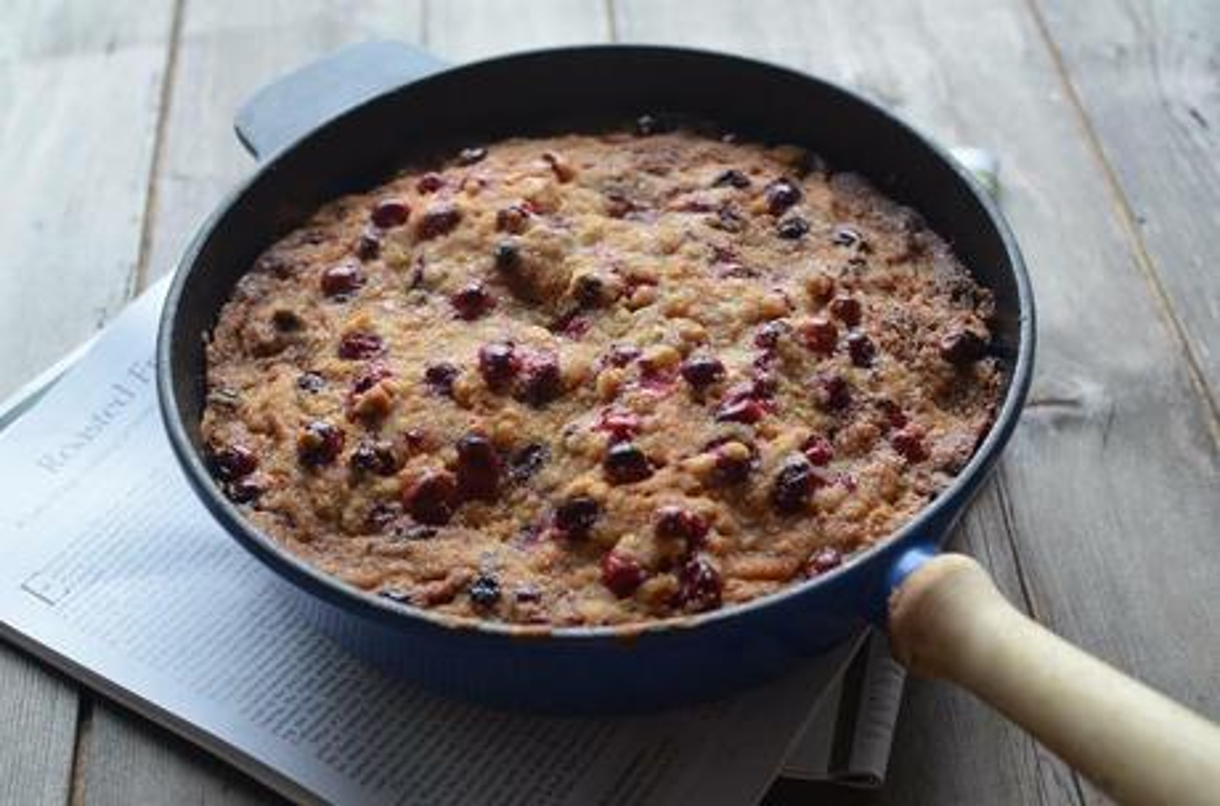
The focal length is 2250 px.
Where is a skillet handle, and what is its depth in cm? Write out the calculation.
Location: (327, 91)
Edges: (237, 133), (425, 51)
Size in the image = √((425 - 237)² + (133 - 51)²) = 205 px
True size ≈ 7.3 cm
Depth = focal length × true size / size in the image = 2250 × 7.3 / 205 = 80.1 cm
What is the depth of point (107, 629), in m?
0.697
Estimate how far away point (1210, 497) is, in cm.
73.8
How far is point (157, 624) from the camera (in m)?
0.697
